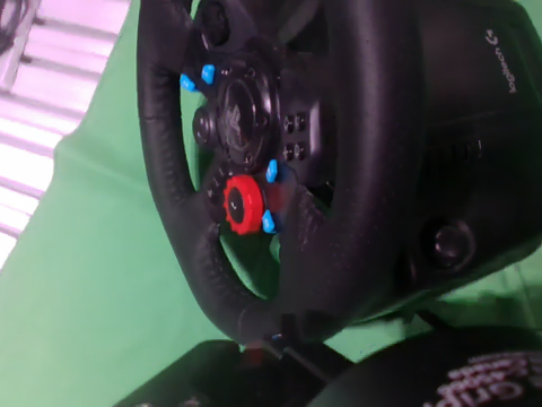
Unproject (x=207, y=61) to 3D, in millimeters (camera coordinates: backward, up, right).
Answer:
(-314, 87, -39)

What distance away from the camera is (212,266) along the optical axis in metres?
0.338

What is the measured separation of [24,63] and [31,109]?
0.051 m

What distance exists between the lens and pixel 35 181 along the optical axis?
0.522 meters

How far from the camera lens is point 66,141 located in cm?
51.0

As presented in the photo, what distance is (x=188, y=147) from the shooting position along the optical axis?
40.4 centimetres

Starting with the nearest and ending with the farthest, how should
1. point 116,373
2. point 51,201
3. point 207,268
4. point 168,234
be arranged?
point 207,268 < point 168,234 < point 116,373 < point 51,201

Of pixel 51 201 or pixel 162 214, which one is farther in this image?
pixel 51 201

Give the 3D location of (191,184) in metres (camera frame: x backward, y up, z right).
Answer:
(-0.383, 0.014, -0.060)

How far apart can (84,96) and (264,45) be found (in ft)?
1.060

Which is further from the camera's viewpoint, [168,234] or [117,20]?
[117,20]

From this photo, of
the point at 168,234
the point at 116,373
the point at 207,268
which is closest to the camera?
the point at 207,268

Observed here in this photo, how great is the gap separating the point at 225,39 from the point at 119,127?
244 millimetres

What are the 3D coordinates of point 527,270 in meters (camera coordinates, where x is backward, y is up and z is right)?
(-0.408, -0.053, 0.204)

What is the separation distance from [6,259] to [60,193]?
0.290 ft

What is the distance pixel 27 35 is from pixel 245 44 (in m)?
0.374

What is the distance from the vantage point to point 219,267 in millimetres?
336

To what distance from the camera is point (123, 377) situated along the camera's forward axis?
476mm

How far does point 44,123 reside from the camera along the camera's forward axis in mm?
528

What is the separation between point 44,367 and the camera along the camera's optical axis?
1.623ft

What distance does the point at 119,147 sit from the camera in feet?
1.637

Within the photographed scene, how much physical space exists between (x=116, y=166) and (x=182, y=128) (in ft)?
0.445

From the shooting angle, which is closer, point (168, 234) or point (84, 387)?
point (168, 234)
